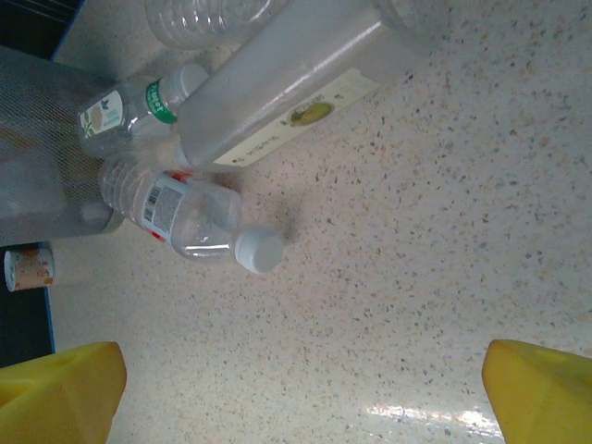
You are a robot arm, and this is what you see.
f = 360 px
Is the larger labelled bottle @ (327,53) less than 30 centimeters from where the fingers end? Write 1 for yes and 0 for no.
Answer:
1
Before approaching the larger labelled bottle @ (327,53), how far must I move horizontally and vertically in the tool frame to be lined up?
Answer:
right 1.3 centimeters, up 7.0 centimeters
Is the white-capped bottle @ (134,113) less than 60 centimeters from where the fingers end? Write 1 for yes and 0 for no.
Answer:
1
